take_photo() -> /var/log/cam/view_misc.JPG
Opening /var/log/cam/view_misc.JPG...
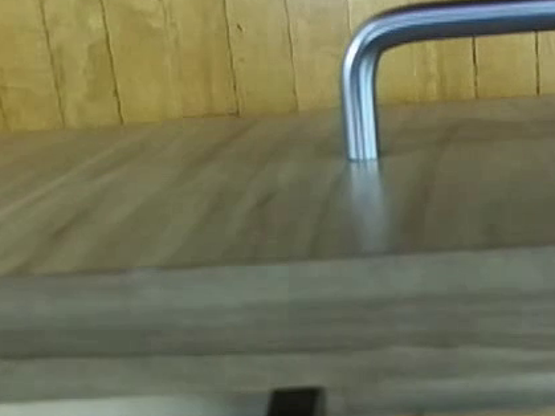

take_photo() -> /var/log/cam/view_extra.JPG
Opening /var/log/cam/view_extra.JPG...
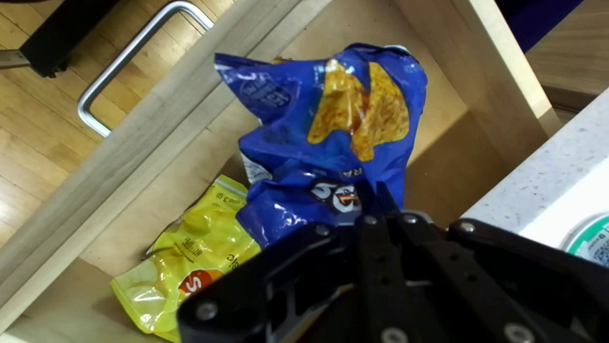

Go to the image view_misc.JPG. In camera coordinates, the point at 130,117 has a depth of nine hundred fifty-one millimetres.
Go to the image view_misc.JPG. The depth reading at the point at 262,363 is one hundred fifty-two millimetres.
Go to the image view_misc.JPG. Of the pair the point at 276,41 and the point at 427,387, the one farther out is the point at 276,41.
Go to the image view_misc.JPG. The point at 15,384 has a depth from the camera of one hundred fifty-nine millimetres.
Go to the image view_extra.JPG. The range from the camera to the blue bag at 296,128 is one hundred thirty-six millimetres.
